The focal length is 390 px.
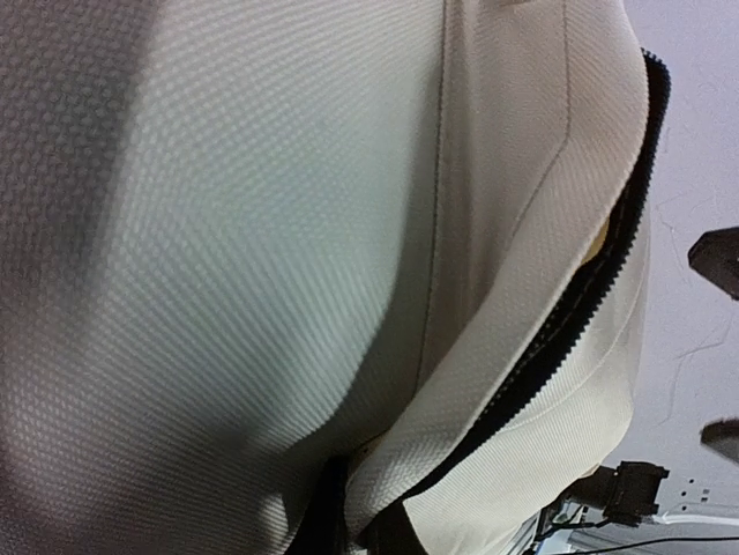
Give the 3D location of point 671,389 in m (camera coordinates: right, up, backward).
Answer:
(0.512, -0.194, -0.485)

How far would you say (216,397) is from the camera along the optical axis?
60 mm

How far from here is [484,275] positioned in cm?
8.3

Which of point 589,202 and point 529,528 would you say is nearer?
point 589,202

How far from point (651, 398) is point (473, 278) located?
665 millimetres

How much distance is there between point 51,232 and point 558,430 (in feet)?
0.501

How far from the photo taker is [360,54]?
64 millimetres

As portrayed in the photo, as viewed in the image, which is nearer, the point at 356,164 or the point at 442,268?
the point at 356,164

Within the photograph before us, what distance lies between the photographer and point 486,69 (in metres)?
0.079

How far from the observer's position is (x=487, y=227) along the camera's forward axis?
8.2 cm

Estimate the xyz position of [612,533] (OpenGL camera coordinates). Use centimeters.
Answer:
(49.8, -51.7, -54.1)

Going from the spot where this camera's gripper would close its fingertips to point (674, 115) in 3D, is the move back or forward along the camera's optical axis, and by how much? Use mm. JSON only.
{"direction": "forward", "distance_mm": 356}

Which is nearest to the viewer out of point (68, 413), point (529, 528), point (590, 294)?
point (68, 413)

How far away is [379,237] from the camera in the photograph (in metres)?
0.075

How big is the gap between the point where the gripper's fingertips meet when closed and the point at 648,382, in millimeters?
653

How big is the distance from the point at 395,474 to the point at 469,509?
0.302 ft

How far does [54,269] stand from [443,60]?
8.5cm

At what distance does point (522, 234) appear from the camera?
70 millimetres

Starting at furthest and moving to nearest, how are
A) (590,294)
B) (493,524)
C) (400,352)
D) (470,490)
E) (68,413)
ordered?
(493,524)
(470,490)
(400,352)
(590,294)
(68,413)

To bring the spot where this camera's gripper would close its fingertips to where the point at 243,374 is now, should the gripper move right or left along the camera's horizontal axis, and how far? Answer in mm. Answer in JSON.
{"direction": "left", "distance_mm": 20}

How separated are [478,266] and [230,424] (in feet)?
0.198

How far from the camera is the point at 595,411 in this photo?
12.3 cm

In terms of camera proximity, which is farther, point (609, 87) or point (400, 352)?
point (400, 352)

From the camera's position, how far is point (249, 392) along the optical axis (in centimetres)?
6.4

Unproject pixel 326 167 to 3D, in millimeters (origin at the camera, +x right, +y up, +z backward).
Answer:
(-6, 17, -64)

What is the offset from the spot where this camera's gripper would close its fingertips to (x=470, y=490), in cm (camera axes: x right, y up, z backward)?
(4.0, -2.9, -3.1)

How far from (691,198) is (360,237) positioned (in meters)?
0.645
